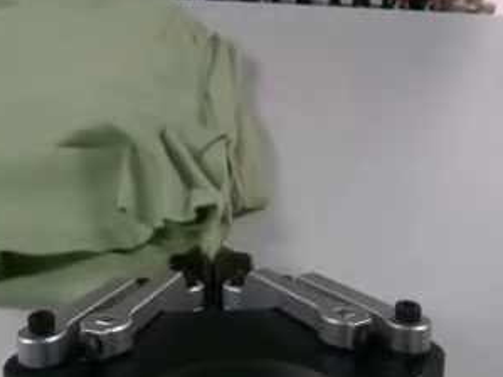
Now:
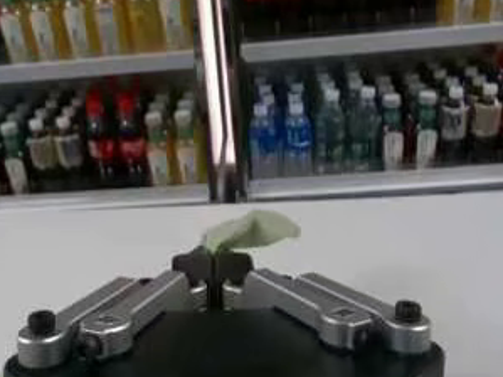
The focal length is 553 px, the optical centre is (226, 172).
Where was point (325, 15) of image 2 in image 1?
out of view
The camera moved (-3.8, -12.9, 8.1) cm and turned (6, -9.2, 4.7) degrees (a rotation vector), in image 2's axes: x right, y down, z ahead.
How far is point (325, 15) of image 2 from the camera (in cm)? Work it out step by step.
In image 1: out of view, so can't triangulate
Depth ≈ 117.1 cm
